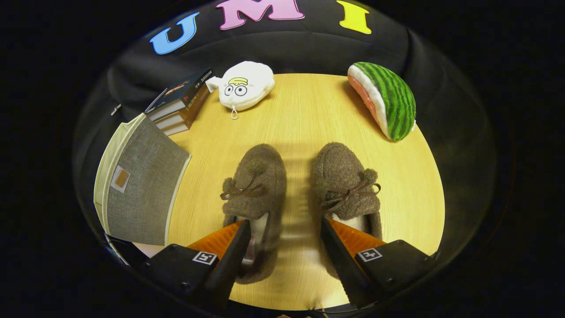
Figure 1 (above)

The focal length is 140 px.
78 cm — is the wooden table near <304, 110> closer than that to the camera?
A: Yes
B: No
A: Yes
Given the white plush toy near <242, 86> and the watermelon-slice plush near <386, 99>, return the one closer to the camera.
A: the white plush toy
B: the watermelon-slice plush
B: the watermelon-slice plush
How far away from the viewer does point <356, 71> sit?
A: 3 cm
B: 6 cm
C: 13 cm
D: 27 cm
D: 27 cm
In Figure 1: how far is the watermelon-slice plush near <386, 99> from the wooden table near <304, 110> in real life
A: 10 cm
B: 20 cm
B: 20 cm
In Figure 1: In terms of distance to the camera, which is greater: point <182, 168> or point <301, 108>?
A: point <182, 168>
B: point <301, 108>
B: point <301, 108>
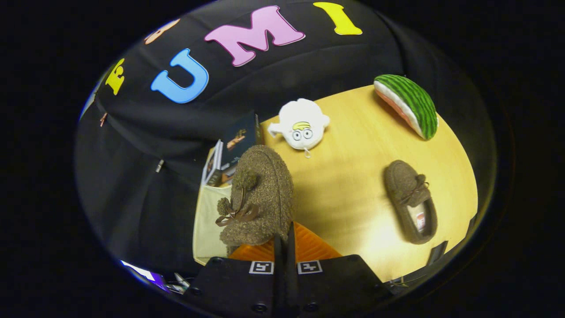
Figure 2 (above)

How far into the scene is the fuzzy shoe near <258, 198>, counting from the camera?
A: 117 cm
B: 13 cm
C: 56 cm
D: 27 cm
B: 13 cm
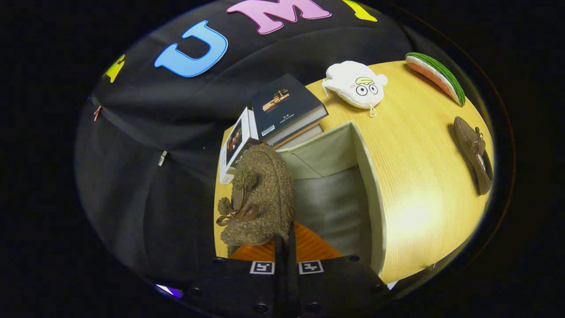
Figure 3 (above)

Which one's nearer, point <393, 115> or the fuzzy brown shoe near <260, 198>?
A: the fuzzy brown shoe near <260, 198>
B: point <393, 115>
A: the fuzzy brown shoe near <260, 198>
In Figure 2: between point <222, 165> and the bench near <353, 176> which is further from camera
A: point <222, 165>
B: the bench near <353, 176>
A: point <222, 165>
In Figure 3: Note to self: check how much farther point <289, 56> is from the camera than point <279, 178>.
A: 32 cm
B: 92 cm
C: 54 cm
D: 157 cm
A: 32 cm
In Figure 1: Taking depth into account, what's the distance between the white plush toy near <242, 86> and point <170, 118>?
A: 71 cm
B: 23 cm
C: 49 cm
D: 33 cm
B: 23 cm
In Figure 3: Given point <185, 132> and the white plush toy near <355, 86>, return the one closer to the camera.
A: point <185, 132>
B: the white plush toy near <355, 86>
B: the white plush toy near <355, 86>
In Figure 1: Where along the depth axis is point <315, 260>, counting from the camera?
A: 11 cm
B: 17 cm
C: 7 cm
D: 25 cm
B: 17 cm
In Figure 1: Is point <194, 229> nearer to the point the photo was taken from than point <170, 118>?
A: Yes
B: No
A: Yes
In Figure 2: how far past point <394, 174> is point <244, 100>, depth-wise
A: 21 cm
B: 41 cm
B: 41 cm
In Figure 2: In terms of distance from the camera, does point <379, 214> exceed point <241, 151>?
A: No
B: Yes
A: No
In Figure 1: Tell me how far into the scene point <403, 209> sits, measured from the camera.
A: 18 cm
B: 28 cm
A: 18 cm
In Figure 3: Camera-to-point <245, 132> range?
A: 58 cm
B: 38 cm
B: 38 cm
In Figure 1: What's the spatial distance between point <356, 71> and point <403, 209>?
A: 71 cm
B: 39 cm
B: 39 cm
